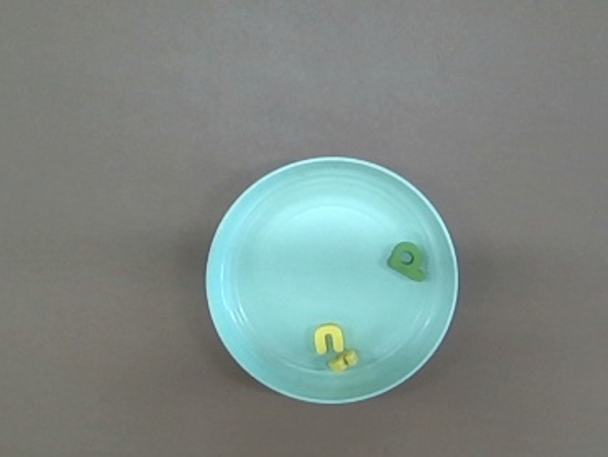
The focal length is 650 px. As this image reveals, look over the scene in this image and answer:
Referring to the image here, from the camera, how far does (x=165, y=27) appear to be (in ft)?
1.667

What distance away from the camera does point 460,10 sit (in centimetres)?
50.3

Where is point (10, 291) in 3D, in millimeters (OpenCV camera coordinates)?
(-241, 52, 535)

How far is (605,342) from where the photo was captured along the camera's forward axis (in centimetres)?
53.3

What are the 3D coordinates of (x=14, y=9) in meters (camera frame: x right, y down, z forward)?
(-0.219, -0.165, 0.508)

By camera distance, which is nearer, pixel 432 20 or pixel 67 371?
pixel 432 20

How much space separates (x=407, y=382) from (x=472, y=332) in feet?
0.228

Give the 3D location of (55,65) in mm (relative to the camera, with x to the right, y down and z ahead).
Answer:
(-190, -124, 513)

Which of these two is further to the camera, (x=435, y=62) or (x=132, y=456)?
(x=132, y=456)

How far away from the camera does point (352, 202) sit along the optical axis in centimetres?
51.7

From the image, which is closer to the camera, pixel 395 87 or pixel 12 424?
pixel 395 87

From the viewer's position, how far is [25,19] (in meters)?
0.509

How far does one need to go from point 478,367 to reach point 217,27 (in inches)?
13.67

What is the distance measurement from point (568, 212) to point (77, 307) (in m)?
0.411

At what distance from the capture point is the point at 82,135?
0.519 m

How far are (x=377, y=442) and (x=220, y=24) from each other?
1.201 feet

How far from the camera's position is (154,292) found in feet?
1.750

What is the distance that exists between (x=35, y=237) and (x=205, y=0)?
0.757ft

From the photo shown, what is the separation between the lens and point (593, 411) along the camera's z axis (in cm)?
54.0

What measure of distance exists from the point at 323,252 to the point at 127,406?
8.43 inches

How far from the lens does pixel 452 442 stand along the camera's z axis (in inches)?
21.46
